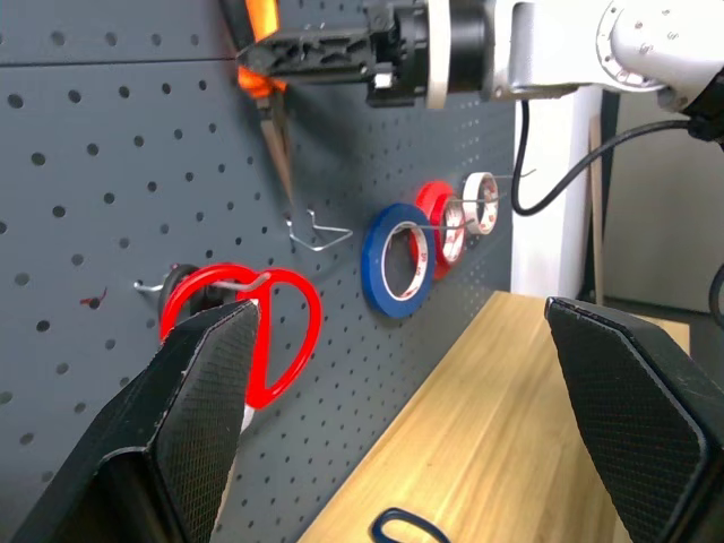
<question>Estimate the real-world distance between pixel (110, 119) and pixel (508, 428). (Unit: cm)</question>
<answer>It's about 44.6 centimetres.</answer>
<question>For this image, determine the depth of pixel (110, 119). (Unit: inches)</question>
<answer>8.9 inches, roughly.</answer>
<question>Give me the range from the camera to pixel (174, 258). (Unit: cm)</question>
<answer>Pixel (174, 258) sits about 26.8 centimetres away.</answer>
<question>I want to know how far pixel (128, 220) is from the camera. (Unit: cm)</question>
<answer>Approximately 24.1 centimetres.</answer>
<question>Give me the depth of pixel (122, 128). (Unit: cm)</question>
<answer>Looks like 23.1 centimetres.</answer>
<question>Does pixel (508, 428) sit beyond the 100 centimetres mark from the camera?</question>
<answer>no</answer>
